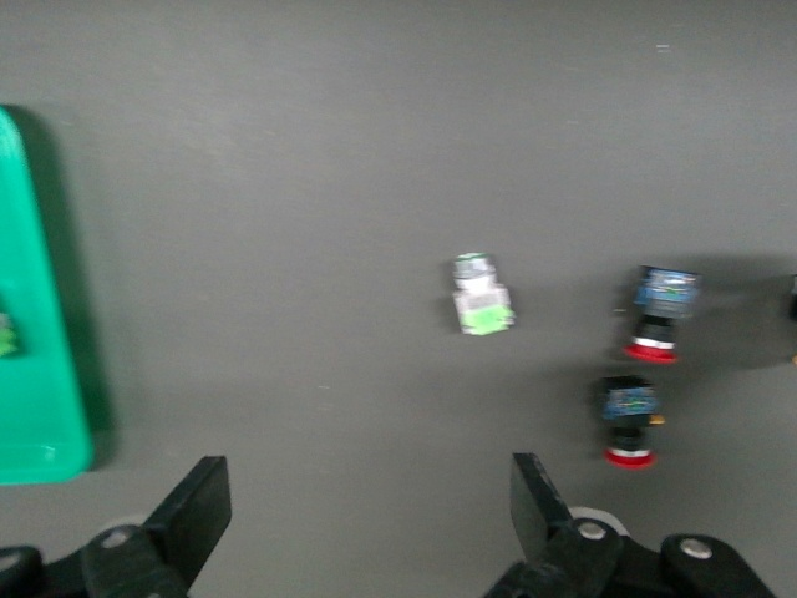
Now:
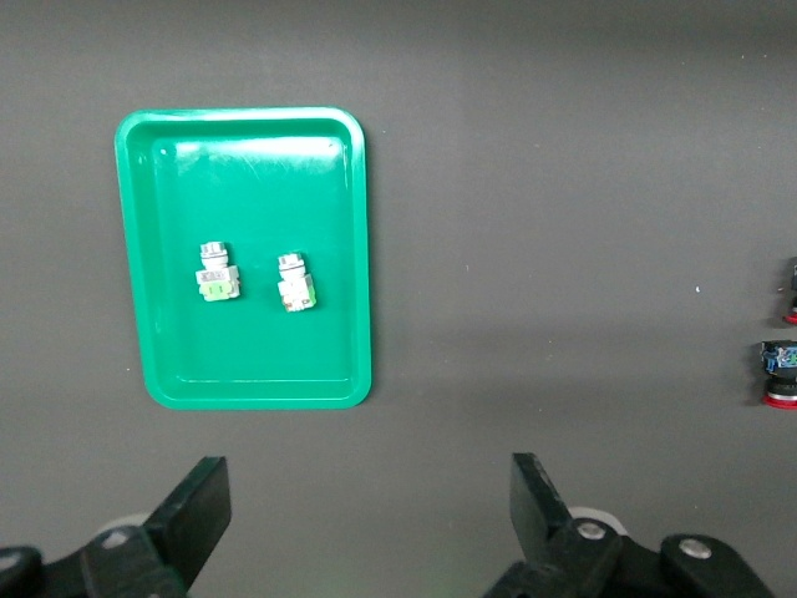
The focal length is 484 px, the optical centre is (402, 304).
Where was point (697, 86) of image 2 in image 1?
[481, 41]
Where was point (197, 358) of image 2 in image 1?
out of view
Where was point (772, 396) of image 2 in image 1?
[613, 452]
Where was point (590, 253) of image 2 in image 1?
[362, 272]
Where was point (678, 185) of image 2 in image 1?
[469, 177]
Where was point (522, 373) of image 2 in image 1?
[295, 427]
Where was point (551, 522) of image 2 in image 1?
on the gripper
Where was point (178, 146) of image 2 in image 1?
out of view
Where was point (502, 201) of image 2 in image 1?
[236, 208]
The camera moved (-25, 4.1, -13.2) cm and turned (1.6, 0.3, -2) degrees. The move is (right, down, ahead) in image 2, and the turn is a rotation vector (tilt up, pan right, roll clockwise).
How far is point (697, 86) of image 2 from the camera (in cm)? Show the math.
In image 1: (481, 41)
Lens distortion: small
Without the rotation = (481, 41) rotated by (-1.6, -0.3, 2) degrees = (486, 61)
Parallax in x = 486 - 697 = -211 px
Pixels from centre = 486 - 402 = 84 px
Depth = (focal length * move right - pixels from centre * move ahead) / parallax = (484 * (-25) - 84 * (-13.2)) / (-211) = (-12100 - (-1108.8)) / (-211) = -10991.2 / (-211) = 52.1 cm
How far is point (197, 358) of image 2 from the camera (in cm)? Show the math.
In image 1: out of view, so can't triangulate
Depth ~ 58.0 cm
